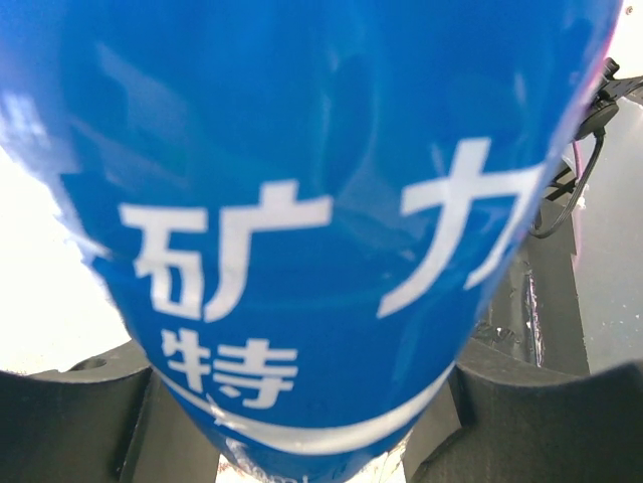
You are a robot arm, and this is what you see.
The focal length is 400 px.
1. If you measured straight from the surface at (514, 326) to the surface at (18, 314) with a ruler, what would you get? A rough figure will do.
401 millimeters
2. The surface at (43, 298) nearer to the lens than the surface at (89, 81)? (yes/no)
no
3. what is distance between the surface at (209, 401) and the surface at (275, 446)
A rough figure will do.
15 millimeters
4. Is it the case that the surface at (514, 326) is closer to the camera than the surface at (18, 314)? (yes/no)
no
